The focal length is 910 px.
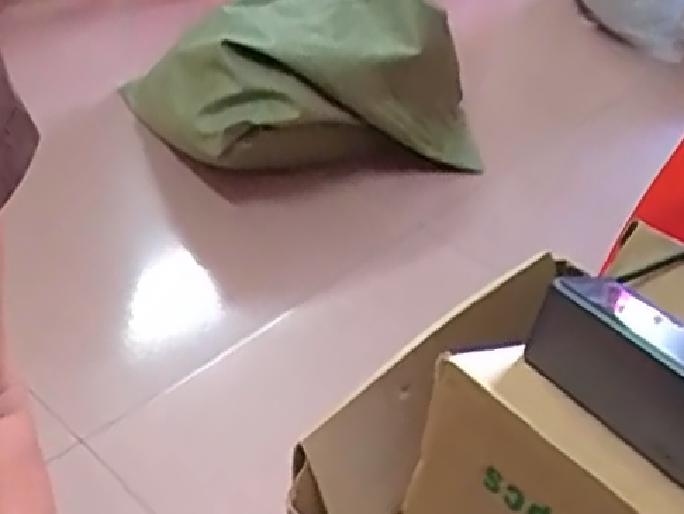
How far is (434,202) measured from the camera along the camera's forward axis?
132.8cm

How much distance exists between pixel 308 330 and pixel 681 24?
89.3cm

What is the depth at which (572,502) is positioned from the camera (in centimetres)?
40.9

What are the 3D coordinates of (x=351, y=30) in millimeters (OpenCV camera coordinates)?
(14, -344, 1363)

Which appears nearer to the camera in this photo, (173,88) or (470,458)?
(470,458)

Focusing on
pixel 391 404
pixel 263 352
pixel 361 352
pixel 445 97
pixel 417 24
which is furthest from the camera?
pixel 263 352

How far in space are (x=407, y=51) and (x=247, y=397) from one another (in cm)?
77.2

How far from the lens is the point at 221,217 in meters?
1.46

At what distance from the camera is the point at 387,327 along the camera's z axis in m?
1.50

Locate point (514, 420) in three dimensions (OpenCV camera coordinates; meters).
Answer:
(0.079, 0.075, 0.419)

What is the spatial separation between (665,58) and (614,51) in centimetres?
12.4

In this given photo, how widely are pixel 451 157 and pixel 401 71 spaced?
0.520 feet

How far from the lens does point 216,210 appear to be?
144.9 centimetres

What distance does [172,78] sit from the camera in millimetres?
1263

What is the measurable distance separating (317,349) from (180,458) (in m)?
0.38

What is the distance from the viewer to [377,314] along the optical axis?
1488 mm

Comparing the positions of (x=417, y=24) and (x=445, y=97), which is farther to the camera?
(x=445, y=97)

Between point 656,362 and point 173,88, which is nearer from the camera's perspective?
point 656,362

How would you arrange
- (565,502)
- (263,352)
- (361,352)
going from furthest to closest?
(263,352) → (361,352) → (565,502)

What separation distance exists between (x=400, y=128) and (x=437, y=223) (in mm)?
157

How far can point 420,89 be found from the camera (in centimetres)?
133.1

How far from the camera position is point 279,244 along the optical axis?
1.45m

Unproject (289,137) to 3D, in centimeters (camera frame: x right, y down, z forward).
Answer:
(-7.6, -17.2, 130.0)
